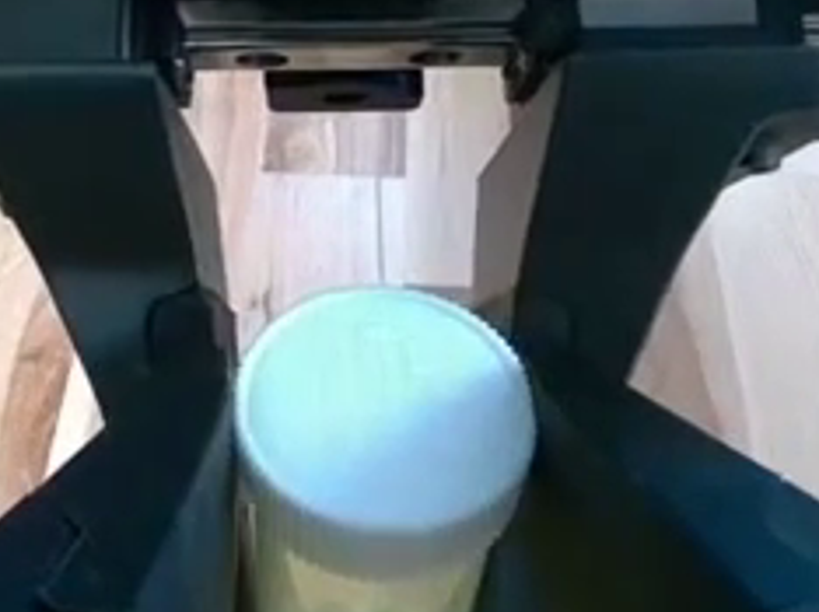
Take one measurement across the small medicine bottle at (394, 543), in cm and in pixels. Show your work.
Actual size: about 2.0 cm
Opposite edges: (253, 543), (491, 543)
Size in the image = 491 - 253 = 238 px
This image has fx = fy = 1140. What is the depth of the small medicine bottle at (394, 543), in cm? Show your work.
Depth = focal length * actual size / size in the image = 1140 * 2.0 / 238 = 9.6 cm
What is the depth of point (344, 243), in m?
0.33
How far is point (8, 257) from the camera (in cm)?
32.8
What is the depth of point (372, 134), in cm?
35.3
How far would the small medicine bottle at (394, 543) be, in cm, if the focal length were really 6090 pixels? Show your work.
Depth = focal length * actual size / size in the image = 6090 * 2.0 / 238 = 51.2 cm
